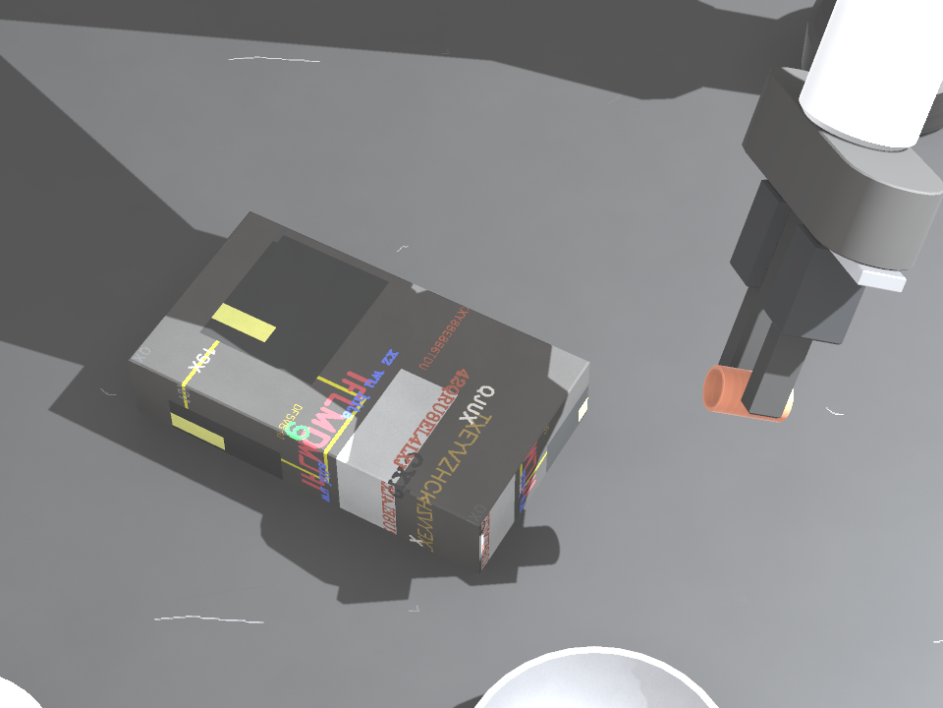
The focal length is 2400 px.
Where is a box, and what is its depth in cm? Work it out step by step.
Position in the image: (362, 389)
Edges: (180, 297), (545, 473)
Size in pixels = √((545 − 180)² + (473 − 297)²) = 405 px
True size ≈ 18.0 cm
Distance = focal length × true size ÷ size in pixels = 2400 × 18.0 ÷ 405 = 106.7 cm
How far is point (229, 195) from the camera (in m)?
1.154
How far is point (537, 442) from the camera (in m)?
1.022
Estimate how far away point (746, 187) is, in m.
1.157
